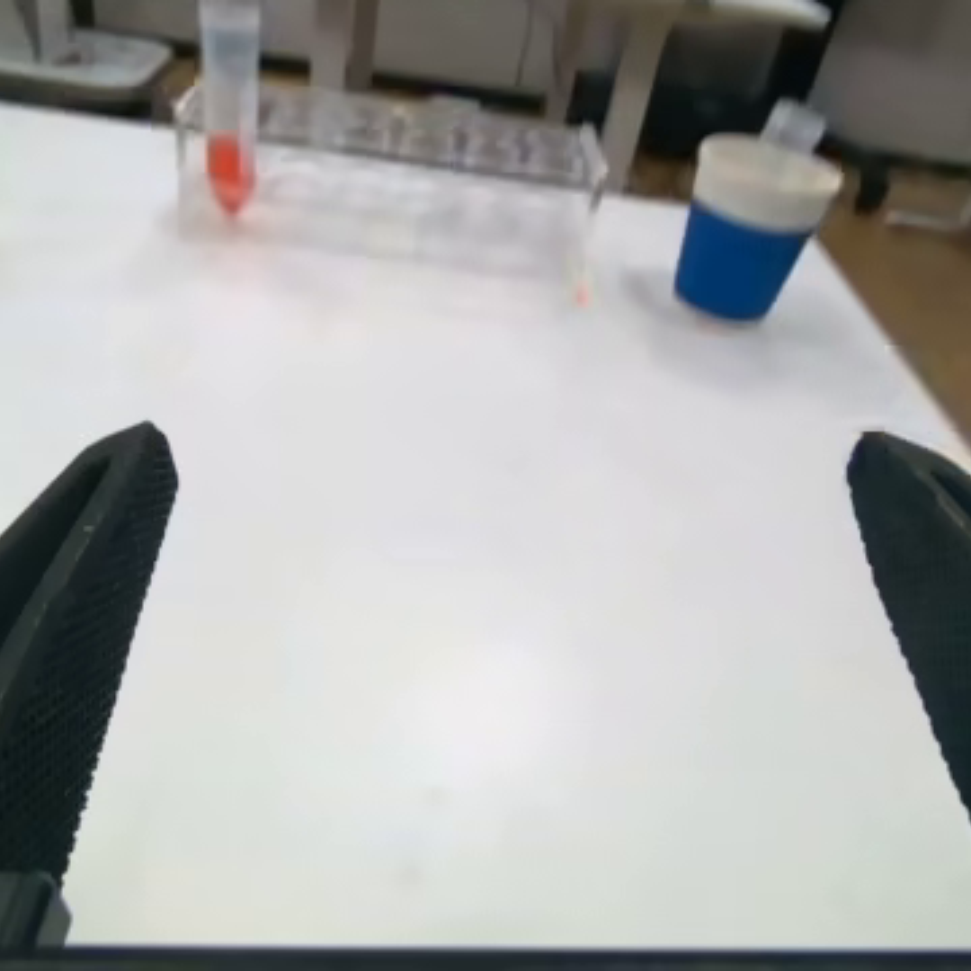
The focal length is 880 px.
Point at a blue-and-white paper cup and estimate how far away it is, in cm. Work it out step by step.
Position in the image: (767, 187)
Edge pixels: (725, 318), (776, 147)
Size in the image = √((776 − 725)² + (318 − 147)²) = 178 px
Real size ≈ 9.8 cm
Distance = focal length × real size ÷ size in the image = 880 × 9.8 ÷ 178 = 48.4 cm
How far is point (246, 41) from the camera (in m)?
0.454
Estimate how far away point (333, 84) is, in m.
1.716
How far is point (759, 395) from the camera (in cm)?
46.6
